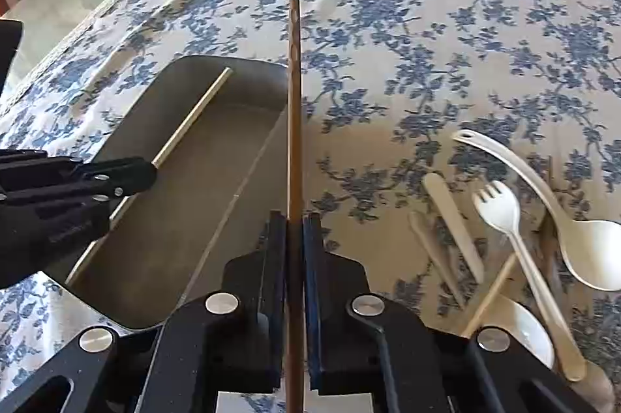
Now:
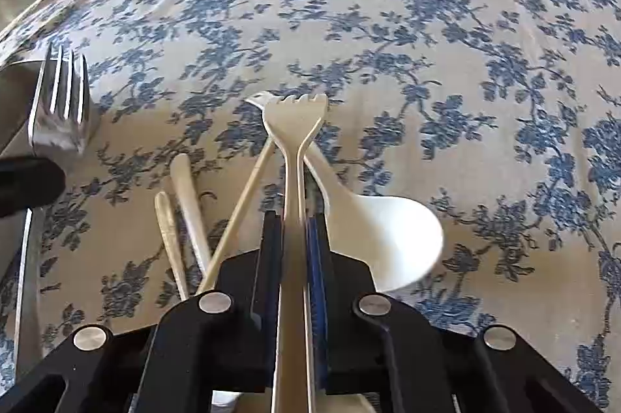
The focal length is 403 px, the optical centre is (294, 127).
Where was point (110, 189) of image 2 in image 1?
[352, 205]
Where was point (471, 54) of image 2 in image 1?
[620, 103]
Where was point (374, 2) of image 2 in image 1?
[538, 40]
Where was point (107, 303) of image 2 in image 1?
hidden
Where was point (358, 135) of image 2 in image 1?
[561, 168]
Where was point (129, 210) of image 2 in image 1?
[383, 228]
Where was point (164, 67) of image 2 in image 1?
[361, 77]
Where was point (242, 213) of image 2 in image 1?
[497, 233]
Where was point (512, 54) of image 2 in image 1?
out of view
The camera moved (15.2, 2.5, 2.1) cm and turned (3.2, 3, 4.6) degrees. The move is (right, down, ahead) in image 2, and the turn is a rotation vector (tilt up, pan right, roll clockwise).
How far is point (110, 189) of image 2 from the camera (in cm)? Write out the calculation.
Match in image 1: (352, 205)
Lens distortion: too large to triangulate
Estimated depth ~ 24.5 cm
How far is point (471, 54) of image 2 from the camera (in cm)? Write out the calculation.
Match in image 1: (620, 103)
Lens distortion: too large to triangulate
Estimated depth ~ 27.3 cm
